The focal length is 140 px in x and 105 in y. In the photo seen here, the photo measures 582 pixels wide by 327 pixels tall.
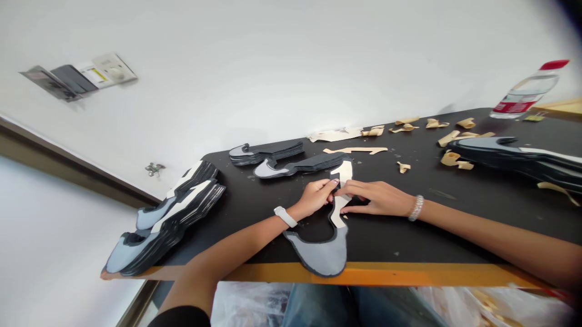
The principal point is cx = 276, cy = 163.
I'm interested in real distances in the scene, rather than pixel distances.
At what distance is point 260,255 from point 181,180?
35.9 centimetres

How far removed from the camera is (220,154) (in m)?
0.770

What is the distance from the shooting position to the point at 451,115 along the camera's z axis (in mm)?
578

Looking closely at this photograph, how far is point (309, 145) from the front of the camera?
617 mm

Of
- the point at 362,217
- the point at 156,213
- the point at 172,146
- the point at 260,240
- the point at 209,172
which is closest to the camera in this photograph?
the point at 260,240

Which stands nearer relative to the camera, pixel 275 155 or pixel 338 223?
pixel 338 223

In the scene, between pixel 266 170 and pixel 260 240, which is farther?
pixel 266 170

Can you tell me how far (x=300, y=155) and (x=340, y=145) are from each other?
0.157 m

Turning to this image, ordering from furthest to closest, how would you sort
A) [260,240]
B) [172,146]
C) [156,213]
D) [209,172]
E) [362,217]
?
[172,146] > [209,172] > [156,213] > [362,217] > [260,240]

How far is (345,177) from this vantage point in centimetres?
33.6

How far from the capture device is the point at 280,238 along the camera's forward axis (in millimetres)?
302

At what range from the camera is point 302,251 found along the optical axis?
10.01 inches

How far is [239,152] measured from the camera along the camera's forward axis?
1.910 feet

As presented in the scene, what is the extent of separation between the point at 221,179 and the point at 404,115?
82.7cm

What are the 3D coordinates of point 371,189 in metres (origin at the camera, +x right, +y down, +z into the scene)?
(0.176, 0.064, 0.269)

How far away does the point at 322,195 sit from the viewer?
0.301m

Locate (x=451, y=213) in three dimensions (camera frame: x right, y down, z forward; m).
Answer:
(0.287, 0.109, 0.239)

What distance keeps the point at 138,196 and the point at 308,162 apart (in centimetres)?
120.3

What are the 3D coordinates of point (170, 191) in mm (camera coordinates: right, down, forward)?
(-305, 107, 416)

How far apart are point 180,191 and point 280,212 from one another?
32.3cm

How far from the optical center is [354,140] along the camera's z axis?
0.559 m

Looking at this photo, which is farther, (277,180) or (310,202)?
(277,180)

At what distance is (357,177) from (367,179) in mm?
24
